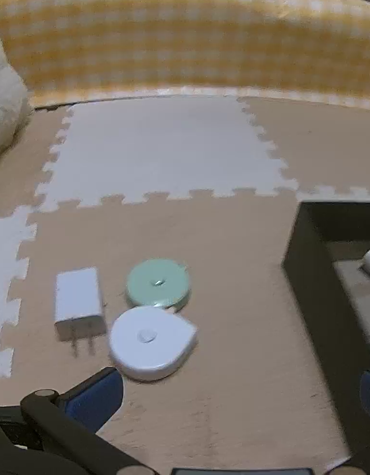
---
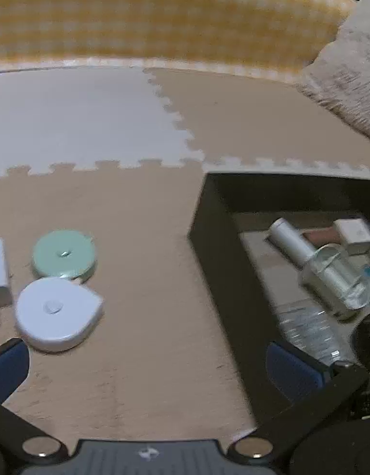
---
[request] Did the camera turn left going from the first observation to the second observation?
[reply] no
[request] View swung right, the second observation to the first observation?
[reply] no
